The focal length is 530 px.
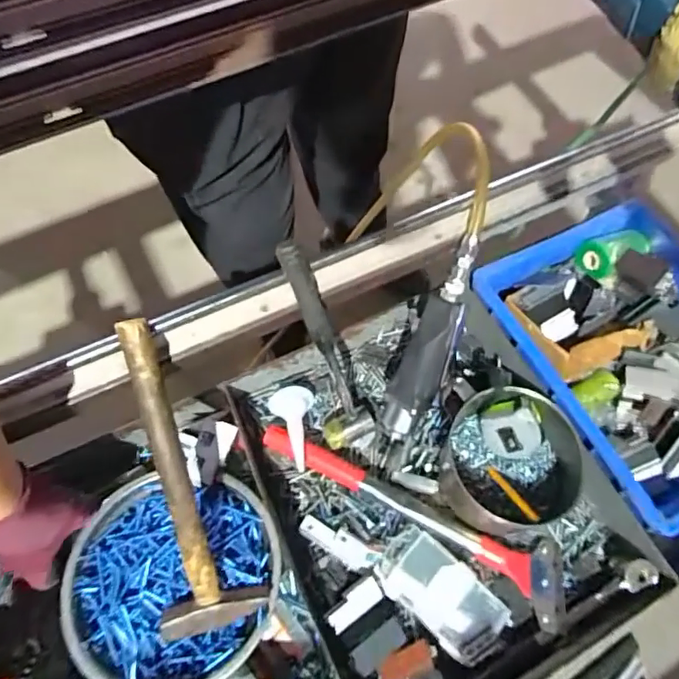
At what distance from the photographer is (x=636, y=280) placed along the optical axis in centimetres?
68.9

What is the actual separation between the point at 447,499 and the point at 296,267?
0.33 meters

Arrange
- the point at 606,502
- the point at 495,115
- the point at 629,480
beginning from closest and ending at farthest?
the point at 629,480 < the point at 606,502 < the point at 495,115

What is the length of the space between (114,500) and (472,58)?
1.66 meters

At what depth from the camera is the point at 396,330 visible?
710mm

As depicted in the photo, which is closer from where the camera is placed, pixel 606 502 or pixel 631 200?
pixel 606 502

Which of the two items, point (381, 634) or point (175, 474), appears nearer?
point (175, 474)

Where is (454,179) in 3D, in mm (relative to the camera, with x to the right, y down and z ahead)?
(316, -442, 1436)

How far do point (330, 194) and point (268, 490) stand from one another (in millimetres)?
631

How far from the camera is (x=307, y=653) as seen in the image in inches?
22.68

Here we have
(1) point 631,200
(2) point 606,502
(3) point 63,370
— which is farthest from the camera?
(1) point 631,200

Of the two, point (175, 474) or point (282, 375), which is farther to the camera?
point (282, 375)

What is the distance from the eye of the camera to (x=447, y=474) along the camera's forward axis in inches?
24.32

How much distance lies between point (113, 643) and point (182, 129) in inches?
20.45

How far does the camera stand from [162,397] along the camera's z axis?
1.596 ft

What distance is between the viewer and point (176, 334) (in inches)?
19.73

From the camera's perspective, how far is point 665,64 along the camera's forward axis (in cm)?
25.9

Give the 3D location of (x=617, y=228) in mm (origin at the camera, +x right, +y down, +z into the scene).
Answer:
(383, -153, 716)

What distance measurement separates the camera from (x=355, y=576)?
59.1 centimetres

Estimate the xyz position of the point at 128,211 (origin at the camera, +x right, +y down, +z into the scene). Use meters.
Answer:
(-0.576, -0.351, 1.455)

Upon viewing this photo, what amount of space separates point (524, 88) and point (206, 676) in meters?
1.72

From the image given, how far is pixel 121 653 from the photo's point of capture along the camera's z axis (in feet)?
1.74

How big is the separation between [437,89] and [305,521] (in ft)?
4.70
